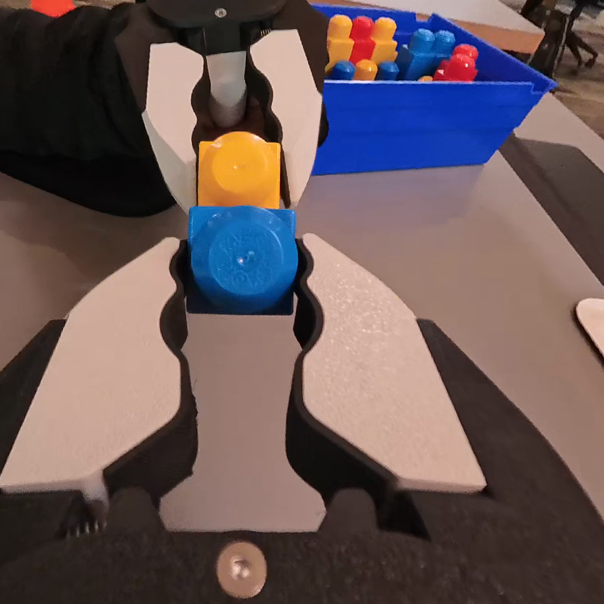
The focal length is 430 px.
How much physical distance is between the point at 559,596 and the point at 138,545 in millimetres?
51

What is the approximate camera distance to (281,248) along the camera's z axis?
0.104 meters

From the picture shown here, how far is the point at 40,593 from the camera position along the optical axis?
0.046 metres

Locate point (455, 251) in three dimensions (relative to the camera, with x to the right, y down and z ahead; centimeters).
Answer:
(13.5, -4.8, 40.8)

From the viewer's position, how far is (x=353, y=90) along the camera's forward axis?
14.14 inches

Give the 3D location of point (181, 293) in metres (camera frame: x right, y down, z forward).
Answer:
(-0.030, -0.003, 0.100)

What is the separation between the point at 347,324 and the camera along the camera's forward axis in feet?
0.312

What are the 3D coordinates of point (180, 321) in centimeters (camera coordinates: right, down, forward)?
(-3.0, 0.4, 10.1)

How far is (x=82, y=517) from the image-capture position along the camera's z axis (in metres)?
0.061

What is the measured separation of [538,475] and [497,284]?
349 millimetres

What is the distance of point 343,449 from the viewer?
0.070 m

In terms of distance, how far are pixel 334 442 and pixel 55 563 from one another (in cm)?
4.1

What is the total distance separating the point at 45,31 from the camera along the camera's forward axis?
28.5 centimetres

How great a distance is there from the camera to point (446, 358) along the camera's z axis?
9.0cm

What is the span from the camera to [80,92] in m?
0.287
